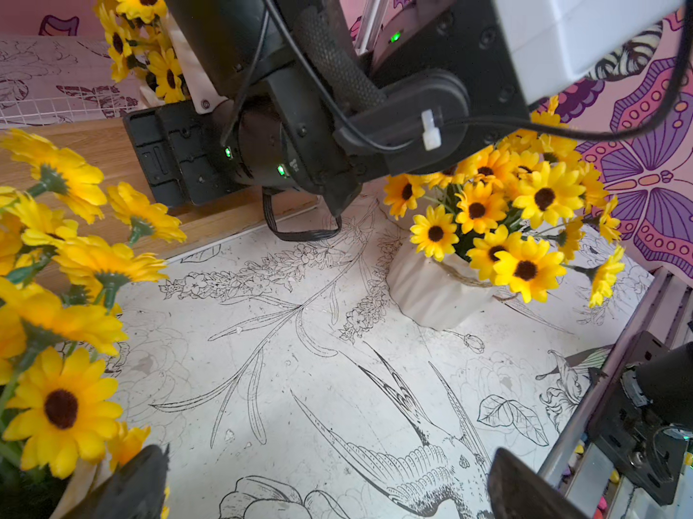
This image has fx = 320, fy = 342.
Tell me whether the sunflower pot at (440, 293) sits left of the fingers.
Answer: No.
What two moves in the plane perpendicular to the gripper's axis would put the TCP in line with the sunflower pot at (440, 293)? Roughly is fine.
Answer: Right: 0.10 metres / down: 0.05 metres.
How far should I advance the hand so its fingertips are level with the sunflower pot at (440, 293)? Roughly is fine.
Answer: About 0.18 metres.
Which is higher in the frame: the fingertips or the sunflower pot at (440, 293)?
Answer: The sunflower pot at (440, 293).
